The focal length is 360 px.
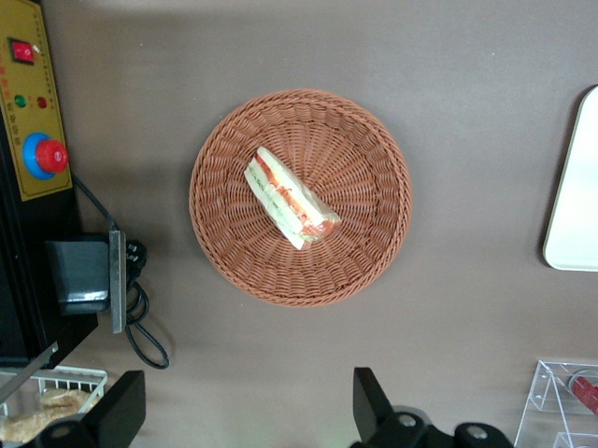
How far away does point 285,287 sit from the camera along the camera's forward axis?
531 mm

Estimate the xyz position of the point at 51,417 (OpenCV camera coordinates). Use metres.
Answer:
(-0.410, 0.311, 0.593)

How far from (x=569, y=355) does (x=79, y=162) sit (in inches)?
32.52

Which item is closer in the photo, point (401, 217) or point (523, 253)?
point (401, 217)

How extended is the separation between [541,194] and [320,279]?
344 millimetres

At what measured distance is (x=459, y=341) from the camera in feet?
1.947

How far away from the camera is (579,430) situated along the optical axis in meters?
0.636

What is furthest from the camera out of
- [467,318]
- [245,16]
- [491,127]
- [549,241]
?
[467,318]

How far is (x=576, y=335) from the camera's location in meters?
0.585

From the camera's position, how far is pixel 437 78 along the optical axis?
1.577 feet

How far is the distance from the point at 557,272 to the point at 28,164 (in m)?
0.744

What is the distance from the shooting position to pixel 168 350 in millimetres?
612

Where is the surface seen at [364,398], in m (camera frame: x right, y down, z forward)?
(0.022, 0.059, 0.126)

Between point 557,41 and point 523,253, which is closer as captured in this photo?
point 557,41

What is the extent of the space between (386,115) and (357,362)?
0.399 meters

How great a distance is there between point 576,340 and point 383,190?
416mm

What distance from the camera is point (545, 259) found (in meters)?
0.551

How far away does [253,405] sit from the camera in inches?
25.23

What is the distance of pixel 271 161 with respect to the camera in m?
0.463

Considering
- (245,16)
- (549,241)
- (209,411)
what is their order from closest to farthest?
(245,16), (549,241), (209,411)

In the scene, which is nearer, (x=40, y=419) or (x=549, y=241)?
(x=549, y=241)

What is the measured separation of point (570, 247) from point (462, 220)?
0.172 m

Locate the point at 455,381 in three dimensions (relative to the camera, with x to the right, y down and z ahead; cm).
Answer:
(26.3, 26.1, 61.6)
